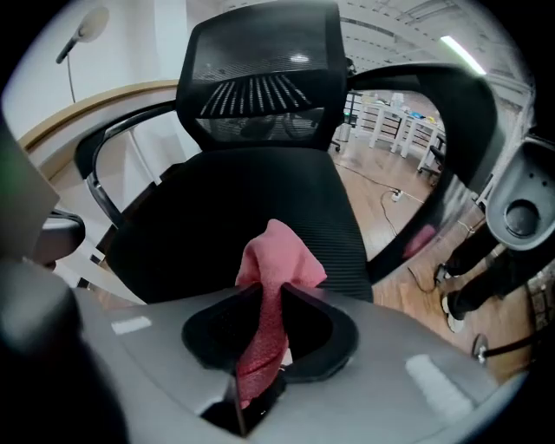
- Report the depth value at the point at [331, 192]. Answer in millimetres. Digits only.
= 231
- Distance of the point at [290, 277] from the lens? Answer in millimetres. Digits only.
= 107
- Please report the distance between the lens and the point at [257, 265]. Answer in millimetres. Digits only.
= 123
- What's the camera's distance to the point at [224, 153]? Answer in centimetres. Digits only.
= 38.5
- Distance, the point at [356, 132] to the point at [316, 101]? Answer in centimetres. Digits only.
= 312.5
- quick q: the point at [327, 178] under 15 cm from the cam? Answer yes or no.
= no
